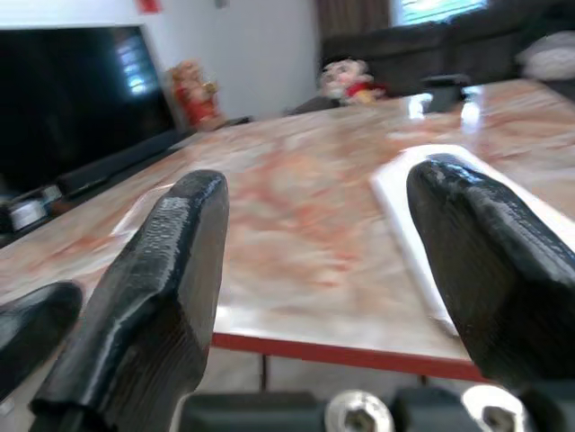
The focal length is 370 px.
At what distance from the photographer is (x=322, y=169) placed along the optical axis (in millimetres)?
547

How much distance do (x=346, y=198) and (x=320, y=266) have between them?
13.9cm

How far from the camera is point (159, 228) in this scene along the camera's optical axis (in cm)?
6.5

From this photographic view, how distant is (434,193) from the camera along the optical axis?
82 millimetres

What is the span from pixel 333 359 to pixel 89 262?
0.342 metres

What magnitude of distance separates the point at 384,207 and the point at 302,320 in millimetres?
176

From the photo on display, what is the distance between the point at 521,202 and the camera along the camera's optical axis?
67 millimetres

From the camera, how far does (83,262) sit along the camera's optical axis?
441 mm

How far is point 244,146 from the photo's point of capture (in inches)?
32.83

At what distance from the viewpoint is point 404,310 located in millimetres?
244

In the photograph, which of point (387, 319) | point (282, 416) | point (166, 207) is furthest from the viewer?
point (387, 319)

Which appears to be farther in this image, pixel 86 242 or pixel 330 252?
pixel 86 242

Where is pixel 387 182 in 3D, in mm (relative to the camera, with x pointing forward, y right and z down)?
(415, 115, -32)

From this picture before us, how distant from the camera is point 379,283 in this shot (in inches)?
10.82

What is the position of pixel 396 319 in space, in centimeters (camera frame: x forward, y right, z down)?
(23.9, 7.2, 7.2)

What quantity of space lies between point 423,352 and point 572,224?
0.141m

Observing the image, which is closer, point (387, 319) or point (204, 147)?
point (387, 319)

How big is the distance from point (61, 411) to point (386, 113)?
0.839 meters

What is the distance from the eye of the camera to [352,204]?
1.347 ft

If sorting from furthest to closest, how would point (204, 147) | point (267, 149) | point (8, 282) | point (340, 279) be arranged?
point (204, 147), point (267, 149), point (8, 282), point (340, 279)

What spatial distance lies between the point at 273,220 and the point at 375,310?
0.195 meters

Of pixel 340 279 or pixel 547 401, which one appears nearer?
pixel 547 401

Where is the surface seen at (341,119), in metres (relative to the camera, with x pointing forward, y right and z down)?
(0.859, 0.129, -0.216)
